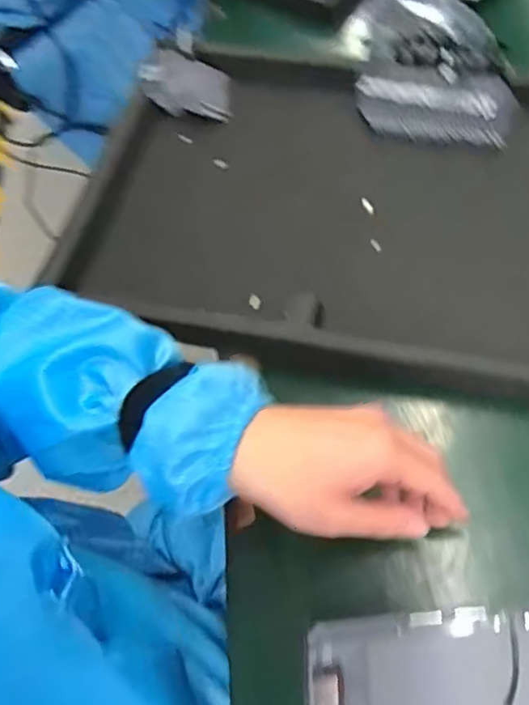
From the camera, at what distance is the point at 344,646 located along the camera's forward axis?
341 mm

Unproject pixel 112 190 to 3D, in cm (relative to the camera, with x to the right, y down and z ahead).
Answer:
(-11.8, -13.5, 54.6)

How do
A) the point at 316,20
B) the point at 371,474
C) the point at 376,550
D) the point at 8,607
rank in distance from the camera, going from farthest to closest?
the point at 316,20 → the point at 376,550 → the point at 371,474 → the point at 8,607

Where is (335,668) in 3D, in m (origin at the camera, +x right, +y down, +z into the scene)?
(0.046, 0.197, 0.341)

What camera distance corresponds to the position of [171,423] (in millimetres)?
300

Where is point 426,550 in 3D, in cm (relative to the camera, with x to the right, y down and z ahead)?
(11.7, 14.2, 38.2)

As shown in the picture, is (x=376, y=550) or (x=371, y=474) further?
(x=376, y=550)

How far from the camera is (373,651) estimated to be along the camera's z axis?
33.7 centimetres

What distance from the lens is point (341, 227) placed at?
22.00 inches

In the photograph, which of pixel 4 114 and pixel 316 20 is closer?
pixel 316 20

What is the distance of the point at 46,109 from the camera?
3.115 feet

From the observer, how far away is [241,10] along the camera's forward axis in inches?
26.04

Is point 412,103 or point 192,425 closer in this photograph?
point 192,425

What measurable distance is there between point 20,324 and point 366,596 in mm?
272

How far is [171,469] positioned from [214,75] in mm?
424

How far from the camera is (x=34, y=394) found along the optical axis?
13.08 inches

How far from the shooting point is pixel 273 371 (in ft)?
1.488

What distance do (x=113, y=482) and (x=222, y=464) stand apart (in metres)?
0.104

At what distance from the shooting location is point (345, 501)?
0.299 meters

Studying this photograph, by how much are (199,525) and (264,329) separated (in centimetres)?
22.0

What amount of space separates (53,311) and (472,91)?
1.237ft

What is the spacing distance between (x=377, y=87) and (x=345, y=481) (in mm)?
364

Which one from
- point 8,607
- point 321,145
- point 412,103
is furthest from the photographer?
point 321,145
